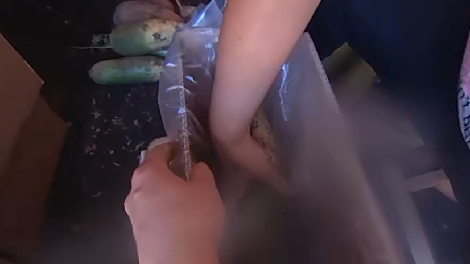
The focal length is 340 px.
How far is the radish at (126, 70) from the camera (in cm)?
74.5
